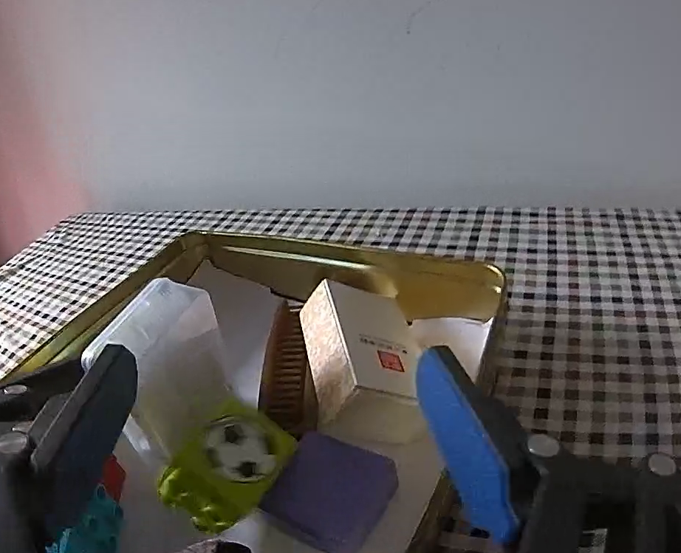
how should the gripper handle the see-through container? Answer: Grip it gently by its sides, since thin plastic could flex or crack.
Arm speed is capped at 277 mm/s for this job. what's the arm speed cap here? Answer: 277 mm/s
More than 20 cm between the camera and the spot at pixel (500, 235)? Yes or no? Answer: yes
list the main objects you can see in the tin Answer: Clear plastic container, brown comb, cream carton, green soccer-ball item, purple block
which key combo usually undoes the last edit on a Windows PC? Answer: Ctrl+Z
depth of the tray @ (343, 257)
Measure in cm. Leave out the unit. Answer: 26.8
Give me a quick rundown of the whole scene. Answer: A gold-rimmed tin holding a mix of small items sits on a checked cloth, with a plain pale wall behind. Two dark gripper fingers reach in from the lower left and right, the right one with a blue pad.
